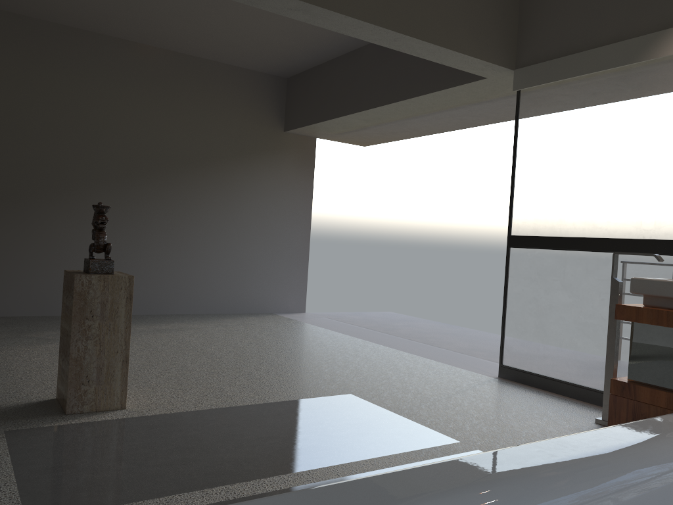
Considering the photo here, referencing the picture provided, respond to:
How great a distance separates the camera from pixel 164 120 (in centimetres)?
659

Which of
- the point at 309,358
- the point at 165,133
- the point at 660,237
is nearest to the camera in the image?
the point at 309,358

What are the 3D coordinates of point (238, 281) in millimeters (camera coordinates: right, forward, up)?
(-1208, 7163, -431)

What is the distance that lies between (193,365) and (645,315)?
2.90m

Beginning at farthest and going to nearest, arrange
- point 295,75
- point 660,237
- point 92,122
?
point 295,75 → point 92,122 → point 660,237

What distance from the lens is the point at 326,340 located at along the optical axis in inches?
220

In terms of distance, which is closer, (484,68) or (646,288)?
(646,288)

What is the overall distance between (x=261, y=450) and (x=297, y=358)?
2104 mm

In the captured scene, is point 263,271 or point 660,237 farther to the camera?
point 263,271

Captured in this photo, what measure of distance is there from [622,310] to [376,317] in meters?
4.78

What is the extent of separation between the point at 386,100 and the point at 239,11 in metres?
1.59

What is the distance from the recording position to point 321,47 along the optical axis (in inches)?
243

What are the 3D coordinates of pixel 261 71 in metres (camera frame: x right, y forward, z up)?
(-0.92, 7.19, 2.16)

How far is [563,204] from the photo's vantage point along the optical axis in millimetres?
6533

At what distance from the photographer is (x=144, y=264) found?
6.54 m

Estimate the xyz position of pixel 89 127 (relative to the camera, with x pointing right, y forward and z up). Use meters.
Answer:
(-2.61, 6.16, 1.26)

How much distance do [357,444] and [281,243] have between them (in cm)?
491

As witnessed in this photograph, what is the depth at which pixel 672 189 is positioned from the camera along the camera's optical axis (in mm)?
5650

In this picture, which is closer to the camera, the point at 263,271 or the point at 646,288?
the point at 646,288

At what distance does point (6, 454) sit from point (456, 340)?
4568 millimetres

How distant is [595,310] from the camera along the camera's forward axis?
614 cm

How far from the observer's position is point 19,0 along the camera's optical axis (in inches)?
213

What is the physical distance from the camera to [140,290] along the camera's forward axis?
6518mm
